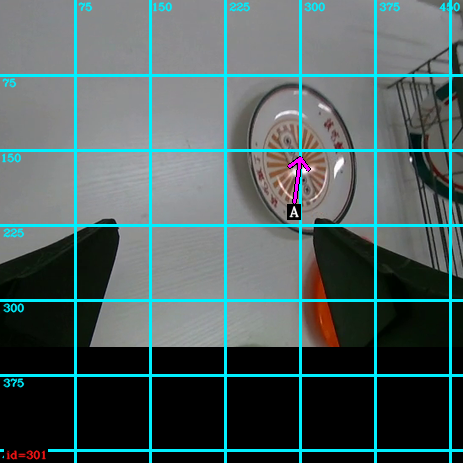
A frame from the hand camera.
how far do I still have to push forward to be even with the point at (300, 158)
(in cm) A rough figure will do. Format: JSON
{"value_cm": 20}
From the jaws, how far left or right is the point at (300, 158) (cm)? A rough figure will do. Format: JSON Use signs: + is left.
{"left_cm": -10}
